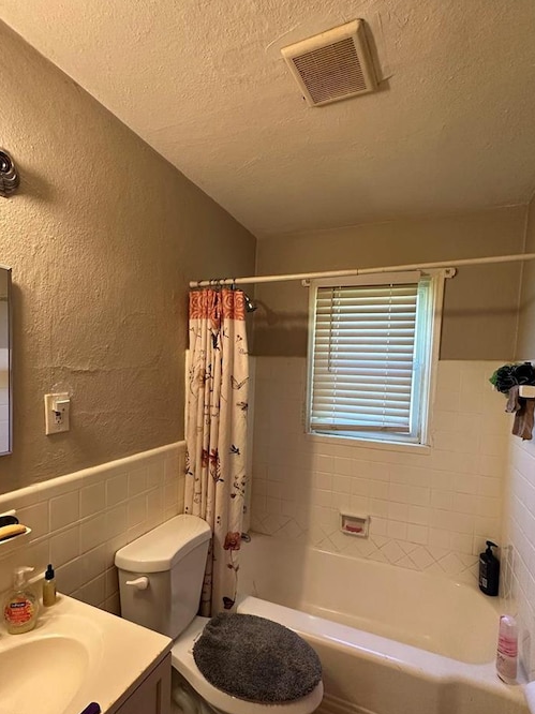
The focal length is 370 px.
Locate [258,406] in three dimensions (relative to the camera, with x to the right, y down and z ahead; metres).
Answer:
(-0.06, 0.34, 2.42)

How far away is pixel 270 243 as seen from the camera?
8.02 feet

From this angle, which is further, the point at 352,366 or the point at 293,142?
the point at 352,366

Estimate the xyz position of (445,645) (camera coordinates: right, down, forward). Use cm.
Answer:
(92, 151, 183)

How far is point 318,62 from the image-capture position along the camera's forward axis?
1.10 m

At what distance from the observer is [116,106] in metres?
1.28

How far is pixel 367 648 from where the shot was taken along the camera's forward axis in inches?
56.6

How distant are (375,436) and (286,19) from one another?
188 cm

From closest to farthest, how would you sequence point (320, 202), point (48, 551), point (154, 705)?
point (154, 705), point (48, 551), point (320, 202)

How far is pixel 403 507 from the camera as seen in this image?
2068mm

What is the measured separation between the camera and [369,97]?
4.02 ft

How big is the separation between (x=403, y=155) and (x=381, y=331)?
93 centimetres

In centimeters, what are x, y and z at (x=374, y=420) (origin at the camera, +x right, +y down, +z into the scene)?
(63, 39, 219)

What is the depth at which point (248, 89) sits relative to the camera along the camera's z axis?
1.21 metres

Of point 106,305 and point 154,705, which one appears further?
point 106,305

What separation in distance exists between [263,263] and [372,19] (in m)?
1.52

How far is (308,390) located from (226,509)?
3.10 ft

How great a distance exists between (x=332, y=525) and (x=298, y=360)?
1040 mm

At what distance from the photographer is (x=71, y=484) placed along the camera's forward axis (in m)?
1.12

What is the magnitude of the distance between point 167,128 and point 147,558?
155cm

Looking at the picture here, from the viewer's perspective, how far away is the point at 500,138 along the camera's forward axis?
1424 mm

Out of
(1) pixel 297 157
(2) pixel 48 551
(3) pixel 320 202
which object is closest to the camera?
(2) pixel 48 551

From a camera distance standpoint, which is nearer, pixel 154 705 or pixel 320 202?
pixel 154 705
